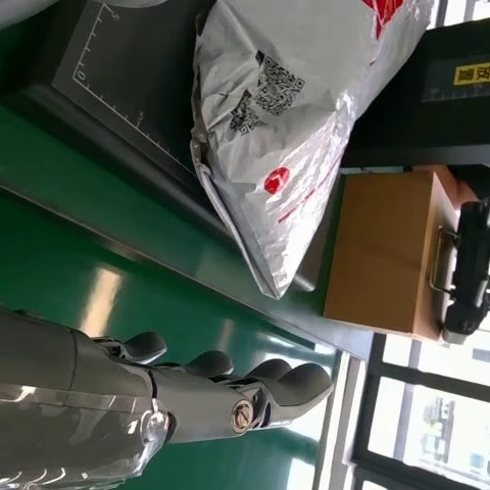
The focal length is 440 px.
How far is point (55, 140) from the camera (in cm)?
26.1
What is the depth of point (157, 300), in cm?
40.1
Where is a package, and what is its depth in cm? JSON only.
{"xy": [297, 58], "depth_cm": 28.6}
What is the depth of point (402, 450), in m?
2.739
